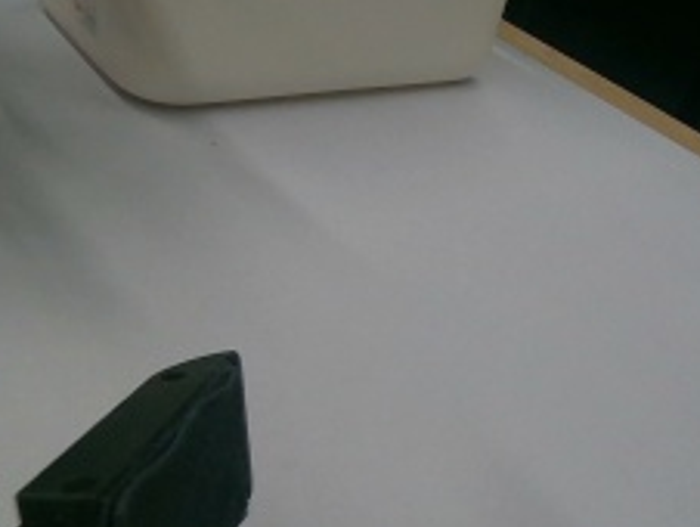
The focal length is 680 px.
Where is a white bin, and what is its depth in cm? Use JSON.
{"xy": [196, 38], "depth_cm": 31.0}
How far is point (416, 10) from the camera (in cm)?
37.6
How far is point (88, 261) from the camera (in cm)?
23.7
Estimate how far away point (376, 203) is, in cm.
31.1
